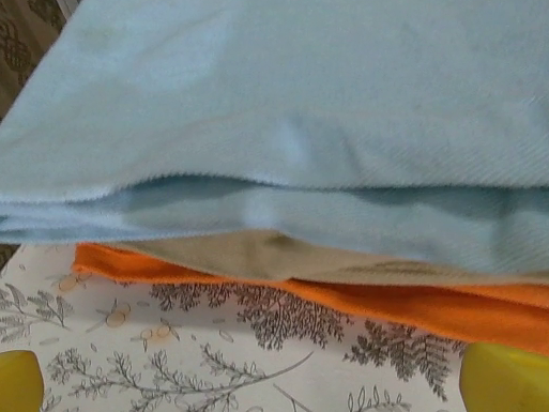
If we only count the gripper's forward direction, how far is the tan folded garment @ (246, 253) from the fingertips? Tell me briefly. Roughly 7.7 cm ahead of the tips.
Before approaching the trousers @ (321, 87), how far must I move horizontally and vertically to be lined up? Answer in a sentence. Adjust 3.0 cm right and 4.6 cm up.
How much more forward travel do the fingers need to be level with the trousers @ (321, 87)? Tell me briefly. The trousers @ (321, 87): 9.9 cm.
